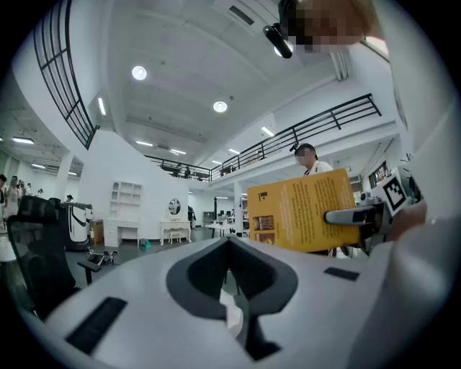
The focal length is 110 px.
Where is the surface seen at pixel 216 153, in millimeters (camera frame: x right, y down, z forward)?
(-1006, -2409, 8417)

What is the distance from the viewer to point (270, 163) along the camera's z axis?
10.918ft

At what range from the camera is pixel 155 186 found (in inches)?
129.09

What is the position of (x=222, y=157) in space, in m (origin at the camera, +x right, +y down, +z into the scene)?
(-0.653, -2.229, 9.148)

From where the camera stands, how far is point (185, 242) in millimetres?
3267

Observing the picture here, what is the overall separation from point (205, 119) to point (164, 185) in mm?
4171

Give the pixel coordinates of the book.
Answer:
(303,213)

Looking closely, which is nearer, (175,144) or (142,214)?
(142,214)

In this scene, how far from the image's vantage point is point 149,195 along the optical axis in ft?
10.122

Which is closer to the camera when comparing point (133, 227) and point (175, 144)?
point (133, 227)

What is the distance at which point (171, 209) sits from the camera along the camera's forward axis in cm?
352.4

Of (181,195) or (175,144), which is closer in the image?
(181,195)

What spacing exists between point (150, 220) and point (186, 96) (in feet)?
17.140

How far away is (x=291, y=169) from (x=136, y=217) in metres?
5.165

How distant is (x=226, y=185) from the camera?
5.063m

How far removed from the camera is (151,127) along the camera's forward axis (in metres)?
5.243

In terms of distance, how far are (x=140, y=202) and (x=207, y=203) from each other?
4657 mm

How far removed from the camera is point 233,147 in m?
7.682
